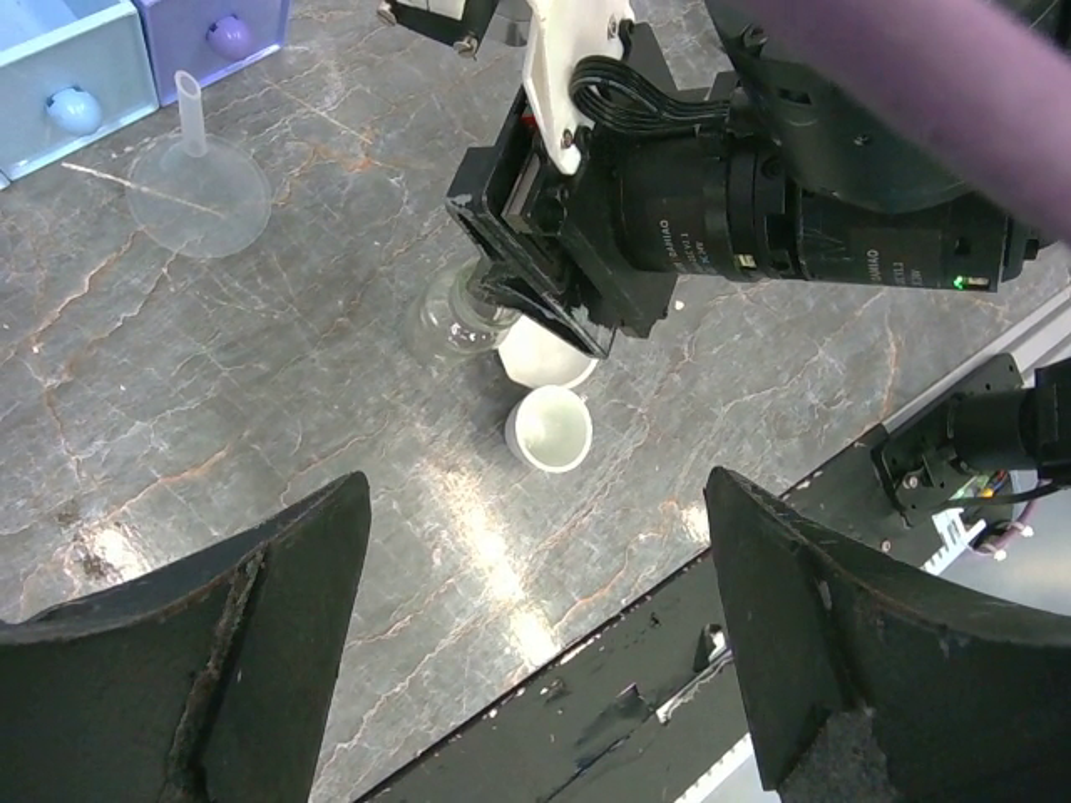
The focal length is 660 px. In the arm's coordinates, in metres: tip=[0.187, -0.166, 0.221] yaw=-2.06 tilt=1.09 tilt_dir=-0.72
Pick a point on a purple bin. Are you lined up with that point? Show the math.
Purple bin: at (203, 37)
Where the gripper would land, going straight down: (375, 500)
Error right in the picture: about -0.094 m
Error up in the picture: about 0.208 m
Picture right, in the arm's axes = (cos(yaw), sin(yaw)) = (cos(-2.06), sin(-2.06)) = (-0.470, -0.883)
Picture up, in the arm's axes = (-sin(yaw), cos(yaw)) = (0.883, -0.470)
Move = error right * picture right + error up * picture up = -0.094 * (-0.470, -0.883) + 0.208 * (0.883, -0.470) = (0.228, -0.015) m
Goal = tip + move = (0.187, -0.166) + (0.228, -0.015) = (0.415, -0.181) m
Distance to move = sqrt(0.228^2 + (-0.015)^2) = 0.228 m
Lined up (within 0.02 m)? 0.228 >= 0.02, so no
